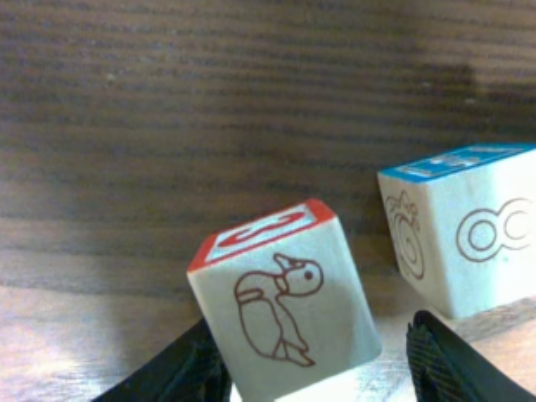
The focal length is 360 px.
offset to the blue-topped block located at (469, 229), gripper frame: 31 mm to the right, 35 mm up, 8 mm back
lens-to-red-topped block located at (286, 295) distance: 68 mm
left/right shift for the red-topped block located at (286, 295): 5 mm to the left
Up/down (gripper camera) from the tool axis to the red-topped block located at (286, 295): up
